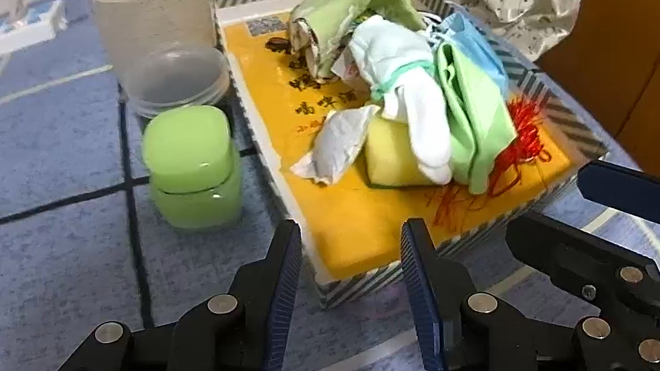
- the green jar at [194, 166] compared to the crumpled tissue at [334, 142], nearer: the green jar
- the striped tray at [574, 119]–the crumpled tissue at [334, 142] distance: 7 inches
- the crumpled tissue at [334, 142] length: 2 inches
